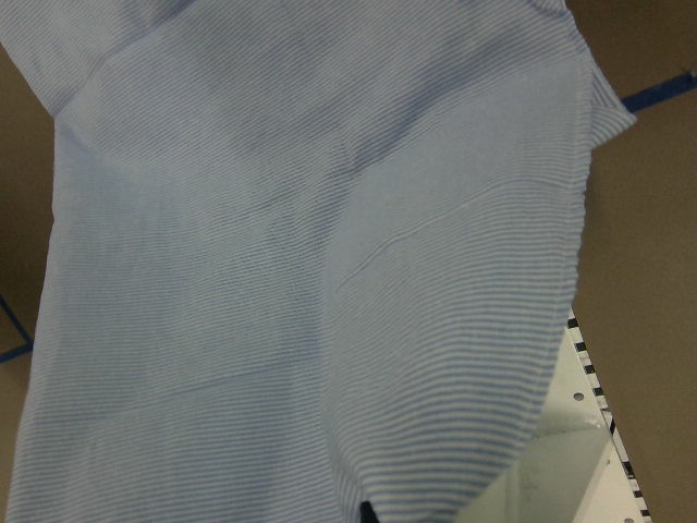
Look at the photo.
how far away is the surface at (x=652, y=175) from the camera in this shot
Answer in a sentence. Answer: Along the camera's viewing axis, the surface at (x=652, y=175) is 30.3cm out.
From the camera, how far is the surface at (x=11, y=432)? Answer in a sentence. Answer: The range from the camera to the surface at (x=11, y=432) is 61.6cm.
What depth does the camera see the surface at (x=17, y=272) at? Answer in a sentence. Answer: Looking through the camera, the surface at (x=17, y=272) is about 50.1cm away.
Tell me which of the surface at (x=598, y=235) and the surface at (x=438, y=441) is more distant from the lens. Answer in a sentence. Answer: Of the surface at (x=598, y=235) and the surface at (x=438, y=441), the more distant from the viewpoint is the surface at (x=598, y=235).
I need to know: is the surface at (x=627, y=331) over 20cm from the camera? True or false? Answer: True
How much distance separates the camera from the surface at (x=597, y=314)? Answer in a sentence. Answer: The camera's distance to the surface at (x=597, y=314) comes out to 34.5cm.
